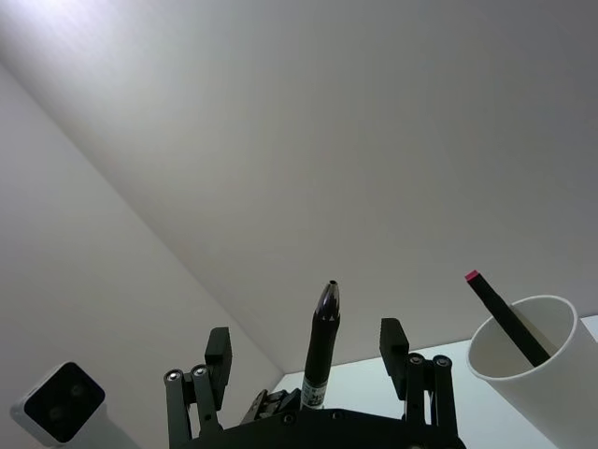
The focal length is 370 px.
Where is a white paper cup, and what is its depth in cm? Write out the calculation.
Position in the image: (555, 393)
Endpoints: (518, 410), (587, 331)
Size in pixels = √((587 − 518)² + (410 − 331)²) = 105 px
Real size ≈ 7.3 cm
Depth = focal length × real size ÷ size in pixels = 370 × 7.3 ÷ 105 = 25.7 cm
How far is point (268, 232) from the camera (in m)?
0.651
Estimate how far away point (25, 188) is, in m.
0.671
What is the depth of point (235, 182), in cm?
62.3
